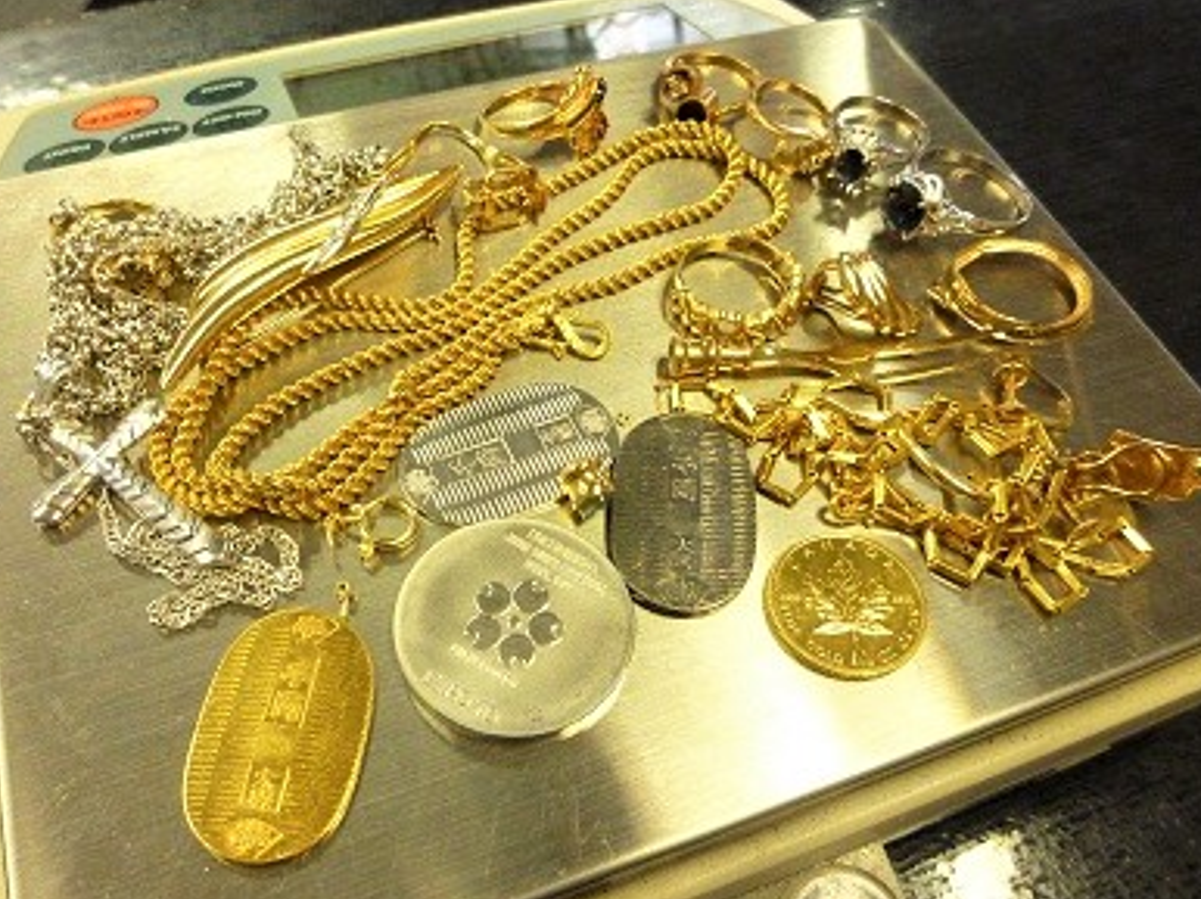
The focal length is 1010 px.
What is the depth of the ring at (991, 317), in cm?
15.9
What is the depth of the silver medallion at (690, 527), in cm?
13.7
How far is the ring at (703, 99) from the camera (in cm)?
17.9
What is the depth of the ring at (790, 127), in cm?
17.6
